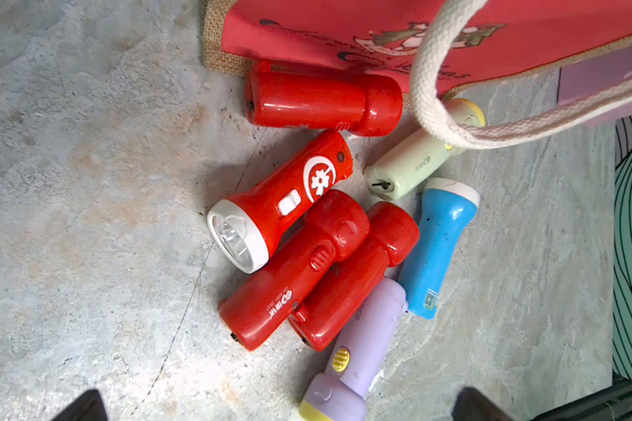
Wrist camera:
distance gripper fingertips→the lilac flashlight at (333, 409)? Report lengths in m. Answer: Roughly 0.185 metres
